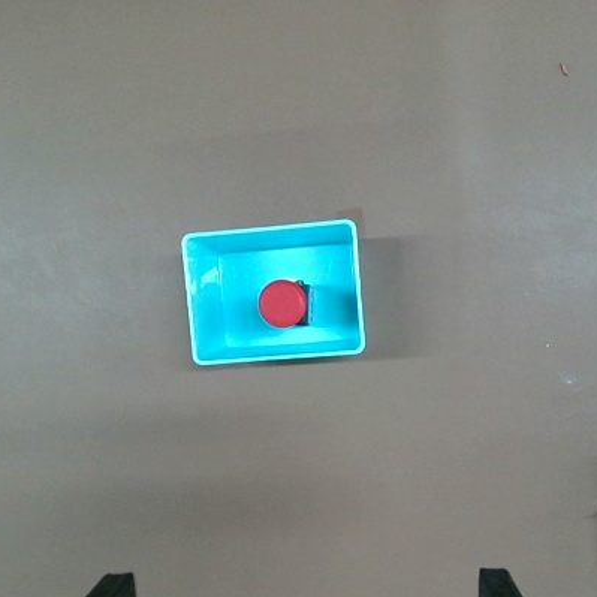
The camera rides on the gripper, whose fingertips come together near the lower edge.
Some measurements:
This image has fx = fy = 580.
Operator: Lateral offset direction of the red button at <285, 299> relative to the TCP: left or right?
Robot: left
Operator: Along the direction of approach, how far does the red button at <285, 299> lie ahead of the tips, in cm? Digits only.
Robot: 30.8
